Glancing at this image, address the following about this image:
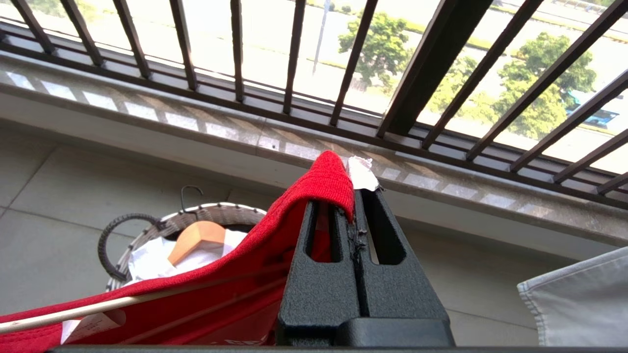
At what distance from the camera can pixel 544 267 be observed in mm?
1105

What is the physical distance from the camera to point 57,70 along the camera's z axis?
0.918 m

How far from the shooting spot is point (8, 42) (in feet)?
2.859

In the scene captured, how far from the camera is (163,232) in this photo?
69.1 centimetres

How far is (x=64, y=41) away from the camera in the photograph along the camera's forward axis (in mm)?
888

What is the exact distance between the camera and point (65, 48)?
892 millimetres

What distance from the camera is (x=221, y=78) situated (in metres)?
0.895

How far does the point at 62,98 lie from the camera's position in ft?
2.882
